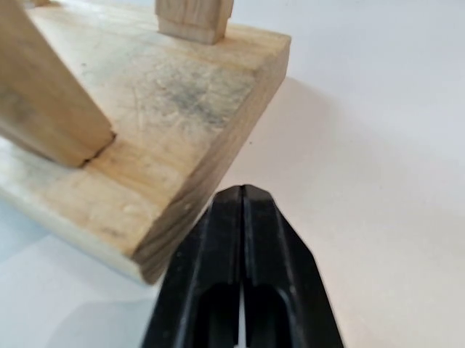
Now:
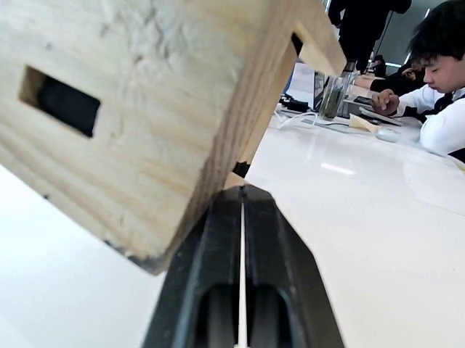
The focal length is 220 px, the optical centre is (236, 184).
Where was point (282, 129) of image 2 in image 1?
out of view
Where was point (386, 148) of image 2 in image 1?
out of view
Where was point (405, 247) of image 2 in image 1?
out of view
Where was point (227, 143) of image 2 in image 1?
moved
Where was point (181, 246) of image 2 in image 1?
on the gripper
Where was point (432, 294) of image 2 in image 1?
out of view
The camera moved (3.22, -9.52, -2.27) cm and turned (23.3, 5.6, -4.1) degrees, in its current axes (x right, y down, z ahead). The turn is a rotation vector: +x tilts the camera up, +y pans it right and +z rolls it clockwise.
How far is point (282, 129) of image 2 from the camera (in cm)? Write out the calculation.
In image 1: out of view, so can't triangulate
Depth: about 61.0 cm
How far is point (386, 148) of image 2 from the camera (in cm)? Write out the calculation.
In image 1: out of view, so can't triangulate
Depth: about 58.3 cm
